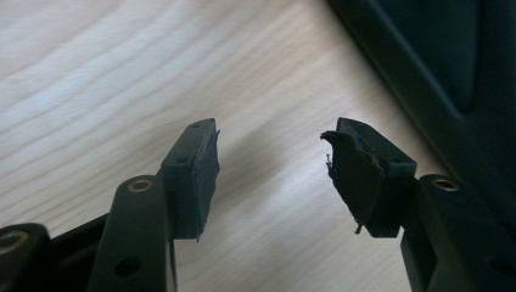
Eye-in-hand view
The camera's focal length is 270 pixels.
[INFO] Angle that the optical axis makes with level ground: 79 deg
